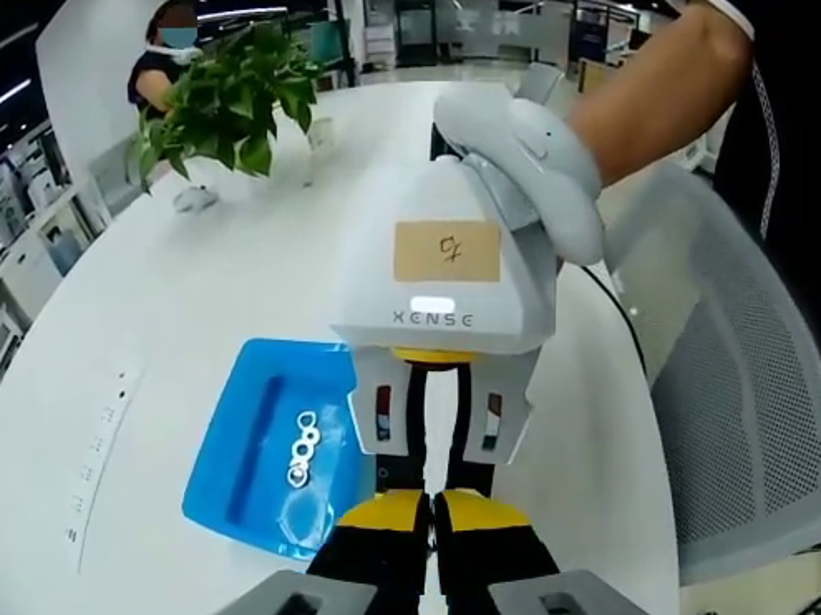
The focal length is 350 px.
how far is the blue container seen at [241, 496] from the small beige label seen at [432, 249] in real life about 27.3 cm
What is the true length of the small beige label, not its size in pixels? about 2.5 cm
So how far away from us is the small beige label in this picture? about 8.2 cm
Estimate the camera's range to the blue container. about 23.9 cm
